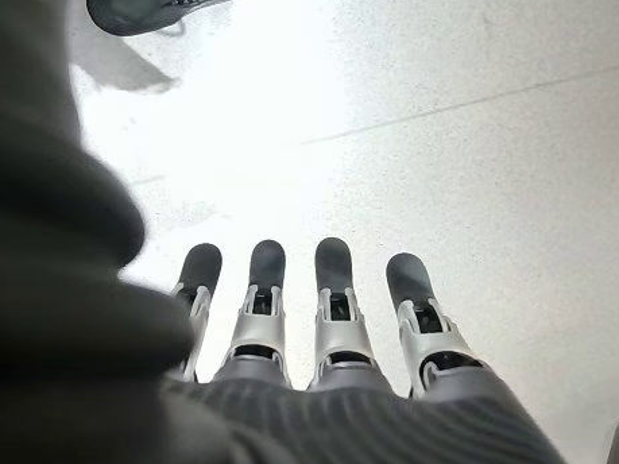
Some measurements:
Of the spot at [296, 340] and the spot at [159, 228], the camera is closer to the spot at [159, 228].
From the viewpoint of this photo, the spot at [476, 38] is fifty-seven centimetres away.
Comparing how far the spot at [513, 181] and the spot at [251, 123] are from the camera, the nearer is the spot at [251, 123].
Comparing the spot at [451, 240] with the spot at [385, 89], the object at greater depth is the spot at [451, 240].
